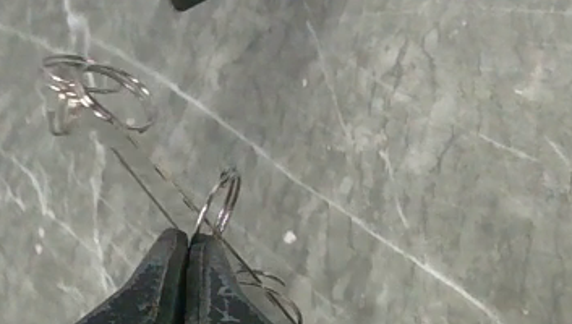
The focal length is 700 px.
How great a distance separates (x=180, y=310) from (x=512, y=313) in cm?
25.1

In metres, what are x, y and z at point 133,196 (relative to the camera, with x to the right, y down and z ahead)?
(-0.088, 0.020, 0.394)

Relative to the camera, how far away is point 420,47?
0.406m

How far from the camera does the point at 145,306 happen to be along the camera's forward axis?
0.098m

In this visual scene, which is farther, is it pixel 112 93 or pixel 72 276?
pixel 112 93

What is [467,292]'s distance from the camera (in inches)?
12.92

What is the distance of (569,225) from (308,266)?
12.2 centimetres

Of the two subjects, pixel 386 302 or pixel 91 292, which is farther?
pixel 91 292

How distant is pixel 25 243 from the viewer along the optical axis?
392mm

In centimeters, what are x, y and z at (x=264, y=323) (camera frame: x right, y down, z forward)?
(-0.3, 2.2, 9.5)

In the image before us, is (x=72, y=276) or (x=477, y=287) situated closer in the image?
(x=477, y=287)

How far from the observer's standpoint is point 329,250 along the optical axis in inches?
13.89

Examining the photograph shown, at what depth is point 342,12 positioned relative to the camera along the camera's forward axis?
433 millimetres

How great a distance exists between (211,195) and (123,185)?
0.056 metres

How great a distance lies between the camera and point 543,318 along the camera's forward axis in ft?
1.036

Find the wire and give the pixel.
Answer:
(140, 170)

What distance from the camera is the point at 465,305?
32.6 centimetres

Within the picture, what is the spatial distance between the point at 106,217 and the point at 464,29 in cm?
22.9
